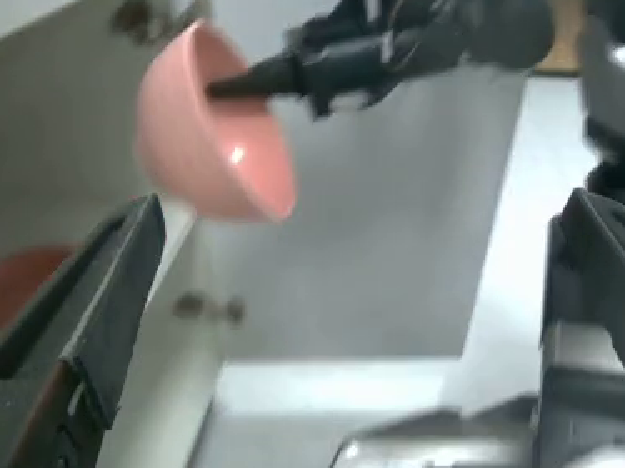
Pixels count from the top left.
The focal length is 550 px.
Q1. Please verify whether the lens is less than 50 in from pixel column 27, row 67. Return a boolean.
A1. true

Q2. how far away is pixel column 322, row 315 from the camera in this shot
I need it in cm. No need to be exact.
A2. 78

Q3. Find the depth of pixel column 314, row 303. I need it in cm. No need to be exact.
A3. 76

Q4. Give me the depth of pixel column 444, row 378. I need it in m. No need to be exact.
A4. 0.99

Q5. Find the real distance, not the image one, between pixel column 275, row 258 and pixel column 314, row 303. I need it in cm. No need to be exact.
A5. 9

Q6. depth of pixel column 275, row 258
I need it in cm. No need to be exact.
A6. 72

